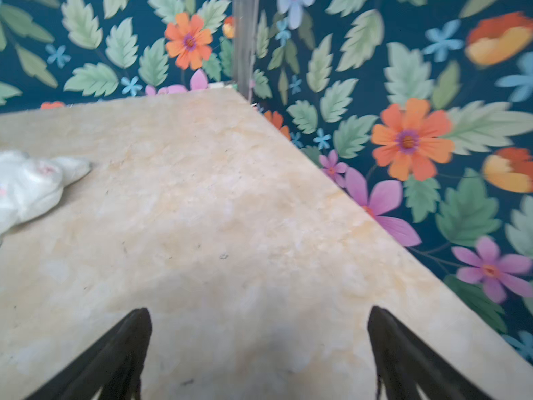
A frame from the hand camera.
Which way should the end effector shift to line up with the white plush, left or right?
Answer: Left
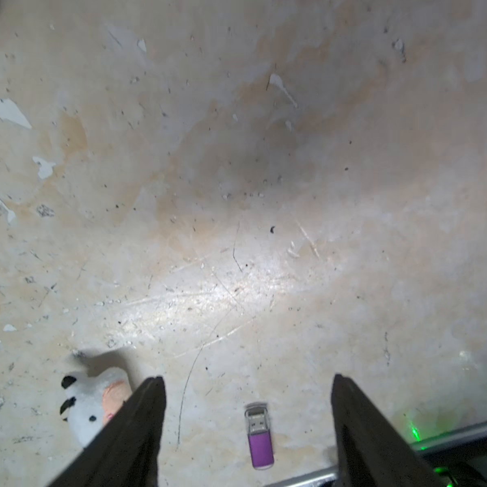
Which way should the end effector shift to line up with the purple drive @ x=259, y=438, left or right?
Answer: Right
